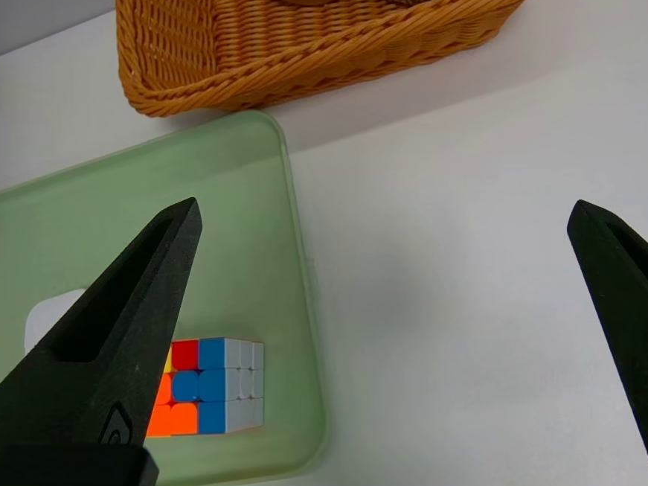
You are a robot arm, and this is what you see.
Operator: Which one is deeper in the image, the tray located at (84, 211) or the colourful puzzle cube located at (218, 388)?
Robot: I'd go with the tray.
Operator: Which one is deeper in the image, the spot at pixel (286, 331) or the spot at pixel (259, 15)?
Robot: I'd go with the spot at pixel (259, 15).
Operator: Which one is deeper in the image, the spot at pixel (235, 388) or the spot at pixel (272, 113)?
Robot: I'd go with the spot at pixel (272, 113).
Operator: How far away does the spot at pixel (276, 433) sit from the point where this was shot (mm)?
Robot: The camera is 327 mm from the spot at pixel (276, 433).
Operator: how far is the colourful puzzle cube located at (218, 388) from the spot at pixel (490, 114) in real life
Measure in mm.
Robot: Around 257 mm.
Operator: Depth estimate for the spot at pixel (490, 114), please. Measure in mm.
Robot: It's about 337 mm away.
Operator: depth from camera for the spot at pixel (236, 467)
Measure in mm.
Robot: About 329 mm.
